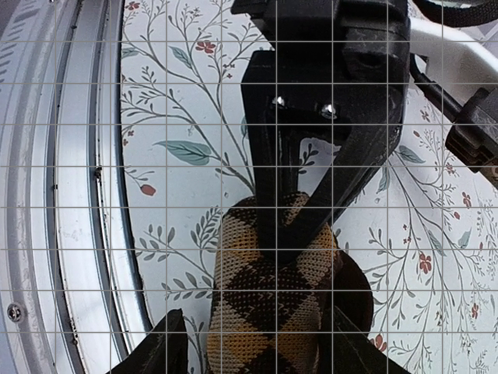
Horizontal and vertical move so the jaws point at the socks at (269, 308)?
6 mm to the right, then 10 mm up

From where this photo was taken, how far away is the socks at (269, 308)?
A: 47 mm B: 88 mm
B: 88 mm

